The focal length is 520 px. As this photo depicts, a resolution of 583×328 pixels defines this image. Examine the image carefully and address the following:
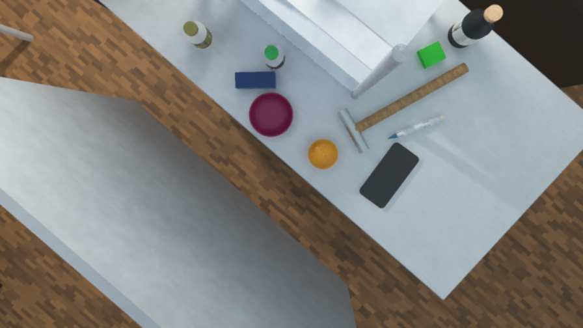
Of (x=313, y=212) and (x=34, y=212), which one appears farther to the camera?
(x=313, y=212)

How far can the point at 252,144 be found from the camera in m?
2.121

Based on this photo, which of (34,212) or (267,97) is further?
(267,97)

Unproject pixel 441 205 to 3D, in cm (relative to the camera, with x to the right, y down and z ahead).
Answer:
(35.9, 9.9, 124.3)

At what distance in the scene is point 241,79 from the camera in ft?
3.961

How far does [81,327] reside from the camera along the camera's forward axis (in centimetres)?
220.0

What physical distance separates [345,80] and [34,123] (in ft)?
2.296

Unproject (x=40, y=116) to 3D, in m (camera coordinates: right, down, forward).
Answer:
(-0.572, -0.108, 1.183)

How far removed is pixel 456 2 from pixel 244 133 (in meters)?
1.105

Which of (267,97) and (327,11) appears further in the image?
(267,97)

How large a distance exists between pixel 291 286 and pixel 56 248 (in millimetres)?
833

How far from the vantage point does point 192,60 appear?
1248 mm

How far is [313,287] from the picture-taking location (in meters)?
1.693

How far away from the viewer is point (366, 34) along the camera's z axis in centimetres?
79.4

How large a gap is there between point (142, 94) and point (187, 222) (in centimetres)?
98.5

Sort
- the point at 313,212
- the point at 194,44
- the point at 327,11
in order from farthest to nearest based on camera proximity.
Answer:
the point at 313,212 > the point at 194,44 > the point at 327,11

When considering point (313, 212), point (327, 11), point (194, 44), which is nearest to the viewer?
point (327, 11)

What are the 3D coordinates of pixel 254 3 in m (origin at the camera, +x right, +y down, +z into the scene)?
(-0.088, -0.378, 1.224)

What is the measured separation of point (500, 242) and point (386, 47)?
1.564m

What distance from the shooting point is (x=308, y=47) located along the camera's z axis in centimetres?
122.5

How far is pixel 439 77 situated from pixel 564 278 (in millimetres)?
1349

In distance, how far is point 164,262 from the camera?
101.3 cm

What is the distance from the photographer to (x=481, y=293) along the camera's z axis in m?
2.117
